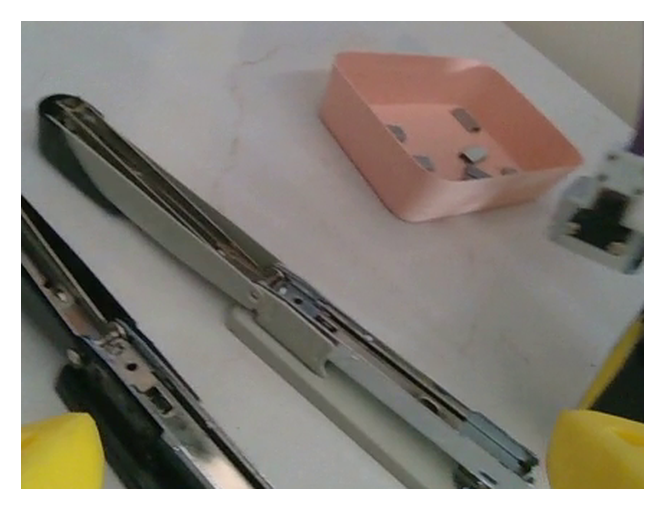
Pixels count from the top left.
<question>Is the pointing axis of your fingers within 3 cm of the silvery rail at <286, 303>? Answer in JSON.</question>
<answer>{"answer": false}</answer>
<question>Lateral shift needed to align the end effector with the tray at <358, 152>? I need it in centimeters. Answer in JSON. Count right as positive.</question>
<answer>{"right_cm": 2.5}</answer>
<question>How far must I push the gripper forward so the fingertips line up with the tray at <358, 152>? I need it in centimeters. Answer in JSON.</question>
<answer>{"answer_cm": 29.0}</answer>
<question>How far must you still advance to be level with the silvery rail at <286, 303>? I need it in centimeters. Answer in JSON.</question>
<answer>{"answer_cm": 13.4}</answer>
